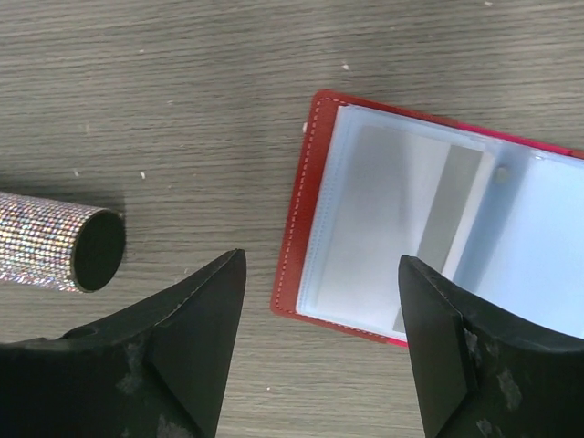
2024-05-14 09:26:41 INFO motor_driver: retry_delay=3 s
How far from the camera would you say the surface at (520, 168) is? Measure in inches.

about 5.6 inches

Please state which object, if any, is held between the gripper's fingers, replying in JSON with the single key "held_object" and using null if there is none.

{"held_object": null}

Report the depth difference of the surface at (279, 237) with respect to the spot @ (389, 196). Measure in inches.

about 1.0 inches

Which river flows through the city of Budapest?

The Danube flows through Budapest.

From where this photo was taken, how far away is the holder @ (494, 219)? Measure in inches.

about 5.9 inches

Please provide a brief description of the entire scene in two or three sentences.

A grey-brown surface with a wood-grain pattern and scattered small pale specks fills the background. A sparkling cylinder with a dark end enters from the left, while a flat item with a stitched red border and whitish panels extends beyond the right edge. Two black gripper fingers, spread apart, appear in the lower part of the view.

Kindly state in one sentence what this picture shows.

The picture shows two dark gripper fingers above a grey-brown wood-grain surface, on which lie a flat red-edged item with pale, sleeve-like panels and a glittery cylindrical object.

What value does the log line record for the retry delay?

3 s

